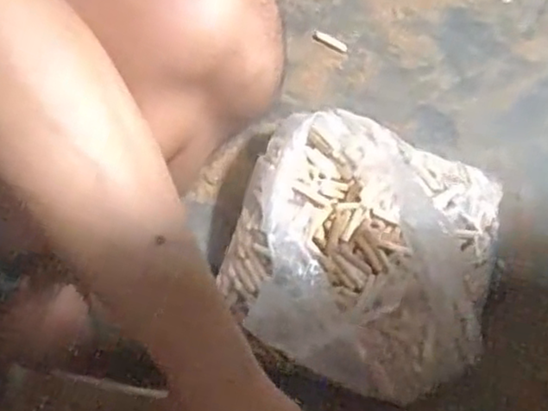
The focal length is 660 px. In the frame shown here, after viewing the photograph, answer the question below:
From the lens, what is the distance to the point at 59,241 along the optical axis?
287 mm

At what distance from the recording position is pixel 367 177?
689 millimetres

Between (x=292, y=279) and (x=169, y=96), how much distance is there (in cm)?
32.3

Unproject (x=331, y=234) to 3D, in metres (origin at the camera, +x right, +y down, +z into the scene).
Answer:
(0.057, 0.029, 0.647)

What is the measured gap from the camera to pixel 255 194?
660 millimetres

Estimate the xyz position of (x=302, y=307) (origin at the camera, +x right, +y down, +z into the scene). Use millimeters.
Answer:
(26, 93, 604)

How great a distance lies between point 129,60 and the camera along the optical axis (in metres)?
0.312

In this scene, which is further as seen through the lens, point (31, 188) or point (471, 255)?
point (471, 255)

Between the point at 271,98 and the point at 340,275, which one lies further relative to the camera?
the point at 340,275

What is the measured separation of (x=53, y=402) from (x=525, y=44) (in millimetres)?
641

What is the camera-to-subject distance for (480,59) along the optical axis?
2.526ft

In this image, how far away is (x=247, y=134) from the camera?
724mm

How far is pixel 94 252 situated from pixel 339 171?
1.330 ft

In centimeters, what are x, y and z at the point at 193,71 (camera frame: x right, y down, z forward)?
(-3.8, -6.4, 31.3)

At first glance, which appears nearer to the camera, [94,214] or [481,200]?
[94,214]

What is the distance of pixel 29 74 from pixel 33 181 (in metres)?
0.044

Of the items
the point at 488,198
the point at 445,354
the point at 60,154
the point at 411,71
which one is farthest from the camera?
the point at 411,71

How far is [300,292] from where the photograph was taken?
612mm

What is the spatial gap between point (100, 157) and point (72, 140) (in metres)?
0.014

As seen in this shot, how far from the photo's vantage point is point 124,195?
285 millimetres

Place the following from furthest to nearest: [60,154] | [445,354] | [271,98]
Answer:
[445,354] → [271,98] → [60,154]

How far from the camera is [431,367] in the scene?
2.017ft

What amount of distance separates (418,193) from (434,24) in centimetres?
22.7
